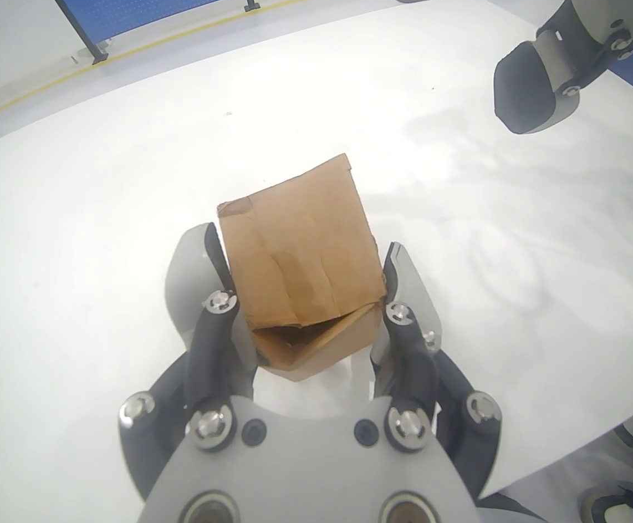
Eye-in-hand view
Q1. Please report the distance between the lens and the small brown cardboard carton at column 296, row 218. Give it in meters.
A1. 0.138m or so.

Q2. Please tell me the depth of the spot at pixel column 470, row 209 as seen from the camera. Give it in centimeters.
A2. The spot at pixel column 470, row 209 sits about 22.1cm away.

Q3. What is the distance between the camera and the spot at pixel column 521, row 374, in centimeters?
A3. Its depth is about 16.3cm.

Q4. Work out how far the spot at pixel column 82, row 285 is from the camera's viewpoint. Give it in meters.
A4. About 0.237m from the camera.

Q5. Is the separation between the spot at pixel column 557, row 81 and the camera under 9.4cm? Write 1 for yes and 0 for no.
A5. 0

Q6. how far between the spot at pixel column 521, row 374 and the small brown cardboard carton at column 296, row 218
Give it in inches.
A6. Approximately 6.6in.

